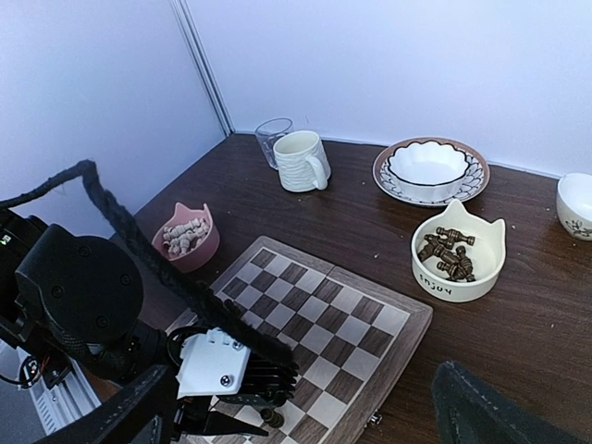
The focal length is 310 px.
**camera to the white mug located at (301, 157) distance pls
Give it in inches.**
21.6 inches

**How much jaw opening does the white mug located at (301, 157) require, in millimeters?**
91 millimeters

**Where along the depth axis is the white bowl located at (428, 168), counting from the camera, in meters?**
0.529 meters

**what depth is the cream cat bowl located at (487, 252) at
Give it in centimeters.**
37.5 centimeters

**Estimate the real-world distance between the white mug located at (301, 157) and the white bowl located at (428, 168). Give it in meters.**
0.231 meters

